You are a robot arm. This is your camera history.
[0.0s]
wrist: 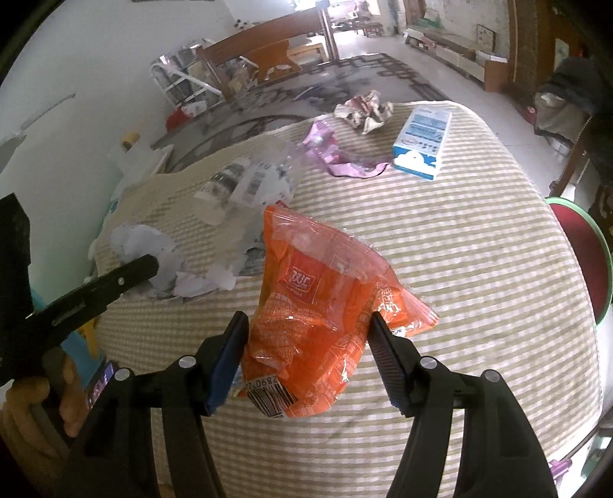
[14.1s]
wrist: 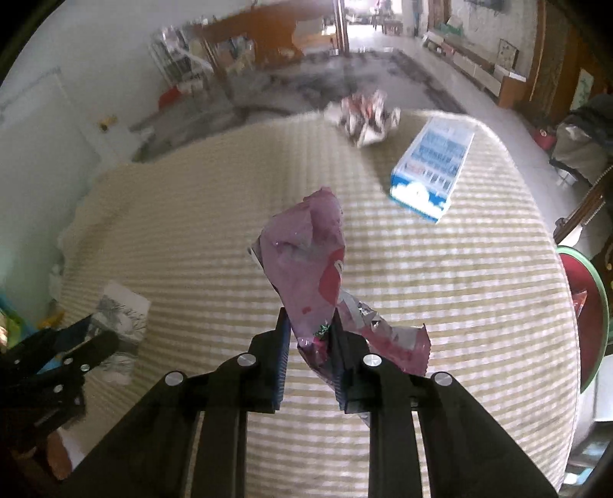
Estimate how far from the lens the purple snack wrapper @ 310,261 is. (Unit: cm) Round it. 12 cm
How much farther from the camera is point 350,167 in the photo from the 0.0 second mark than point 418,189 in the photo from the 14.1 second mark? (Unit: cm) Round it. 7 cm
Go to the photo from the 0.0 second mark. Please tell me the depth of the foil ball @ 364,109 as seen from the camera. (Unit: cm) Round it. 25 cm
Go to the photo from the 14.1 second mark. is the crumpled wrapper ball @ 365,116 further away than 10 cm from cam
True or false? true
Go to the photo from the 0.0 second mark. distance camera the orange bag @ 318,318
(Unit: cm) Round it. 10 cm
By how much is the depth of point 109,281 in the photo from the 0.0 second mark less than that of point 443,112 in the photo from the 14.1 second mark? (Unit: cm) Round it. 13 cm
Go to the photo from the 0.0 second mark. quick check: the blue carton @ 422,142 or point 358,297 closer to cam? point 358,297
